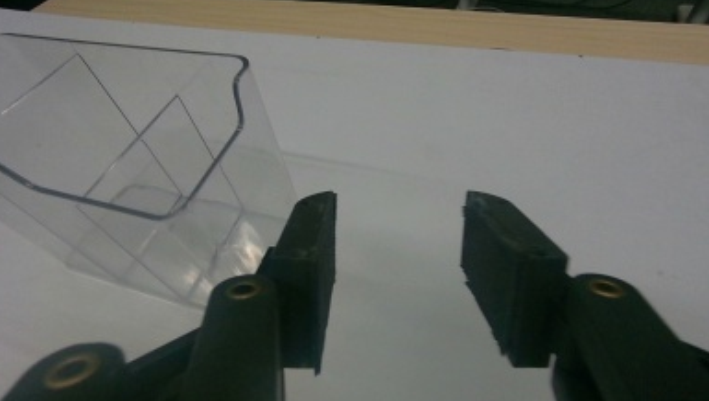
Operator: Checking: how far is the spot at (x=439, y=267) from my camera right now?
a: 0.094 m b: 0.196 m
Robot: b
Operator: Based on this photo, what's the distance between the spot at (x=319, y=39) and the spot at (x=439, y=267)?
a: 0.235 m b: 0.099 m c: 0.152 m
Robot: a
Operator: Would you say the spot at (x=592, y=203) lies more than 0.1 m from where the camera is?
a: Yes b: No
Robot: a
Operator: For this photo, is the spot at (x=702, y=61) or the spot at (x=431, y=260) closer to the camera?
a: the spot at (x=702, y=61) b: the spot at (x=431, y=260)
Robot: b
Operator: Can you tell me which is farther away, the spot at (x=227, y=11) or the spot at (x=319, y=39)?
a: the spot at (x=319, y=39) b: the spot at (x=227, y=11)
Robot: b
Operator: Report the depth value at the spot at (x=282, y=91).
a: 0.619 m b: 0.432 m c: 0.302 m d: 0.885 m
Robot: c
